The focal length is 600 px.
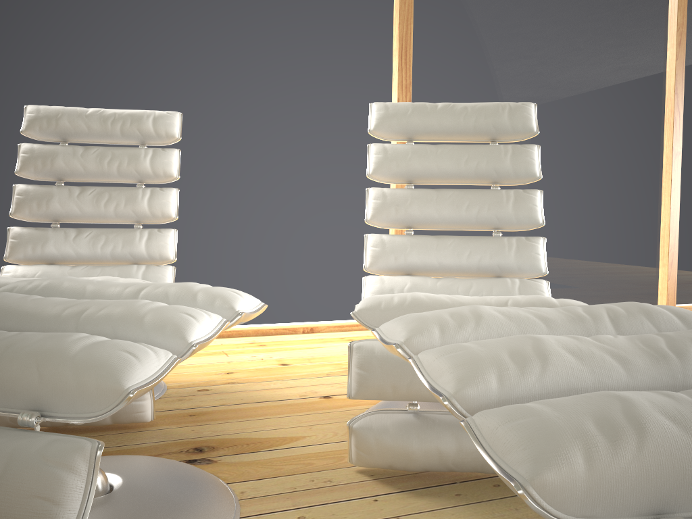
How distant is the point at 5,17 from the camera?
2.45 m

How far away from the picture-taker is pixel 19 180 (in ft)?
8.16

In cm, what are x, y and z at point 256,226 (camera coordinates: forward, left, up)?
(284, 43, 7)

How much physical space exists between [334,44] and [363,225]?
0.90 meters

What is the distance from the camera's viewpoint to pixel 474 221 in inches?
74.7

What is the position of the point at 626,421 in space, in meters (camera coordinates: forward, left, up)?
(0.55, -0.26, -0.17)

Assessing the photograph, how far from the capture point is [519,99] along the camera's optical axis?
3329 millimetres

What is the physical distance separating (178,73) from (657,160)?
9.43ft

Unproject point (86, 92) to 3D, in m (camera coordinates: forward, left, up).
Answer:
(2.56, 1.11, 0.64)

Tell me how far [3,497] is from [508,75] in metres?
3.16

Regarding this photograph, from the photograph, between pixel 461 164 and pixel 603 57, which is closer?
pixel 461 164

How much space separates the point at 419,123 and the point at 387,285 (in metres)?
0.58

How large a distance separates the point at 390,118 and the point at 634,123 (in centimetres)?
229

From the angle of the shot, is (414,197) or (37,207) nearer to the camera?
(414,197)

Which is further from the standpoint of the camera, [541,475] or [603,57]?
[603,57]

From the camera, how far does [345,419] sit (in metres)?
1.69

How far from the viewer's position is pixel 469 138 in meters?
2.03

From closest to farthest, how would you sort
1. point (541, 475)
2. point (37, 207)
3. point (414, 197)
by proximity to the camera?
1. point (541, 475)
2. point (414, 197)
3. point (37, 207)

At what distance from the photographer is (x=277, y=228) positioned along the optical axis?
2878mm

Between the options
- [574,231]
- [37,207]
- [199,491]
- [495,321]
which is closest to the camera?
[495,321]

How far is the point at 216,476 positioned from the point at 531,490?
3.17 ft

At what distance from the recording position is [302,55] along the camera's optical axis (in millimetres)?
2886

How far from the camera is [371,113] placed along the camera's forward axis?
2057mm
